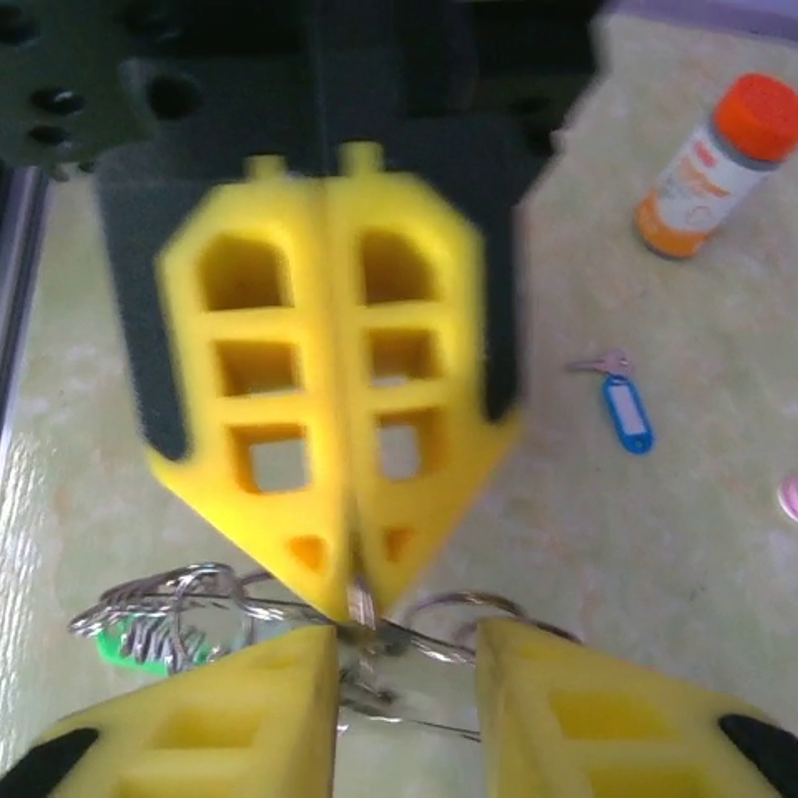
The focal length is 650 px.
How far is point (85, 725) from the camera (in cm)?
6.5
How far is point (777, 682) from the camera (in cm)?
32.3
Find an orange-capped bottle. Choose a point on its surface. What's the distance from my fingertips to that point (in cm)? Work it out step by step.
Where the fingertips would meet: at (407, 653), depth: about 9.3 cm
Orange-capped bottle: at (762, 117), depth: about 35.2 cm
Forward = object depth - fingertip depth = 35.2 - 9.3 = 25.9 cm
Right of the fingertips: about 20.0 cm
Down from the fingertips: about -19.2 cm
Straight-line distance = sqrt(forward^2 + right^2 + down^2) = sqrt(25.9^2 + 20.0^2 + (-19.2)^2) = 37.9 cm
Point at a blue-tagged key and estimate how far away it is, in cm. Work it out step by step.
Pixel: (625, 406)
Edge pixels: (596, 359), (654, 441)
Apparent span = sqrt((654 - 596)^2 + (441 - 359)^2) = 100 px
True span: about 5.7 cm
Distance = focal length * true span / apparent span = 650 * 5.7 / 100 = 37.0 cm
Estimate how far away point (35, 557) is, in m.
0.27
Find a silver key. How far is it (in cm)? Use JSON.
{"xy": [617, 364], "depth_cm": 38.8}
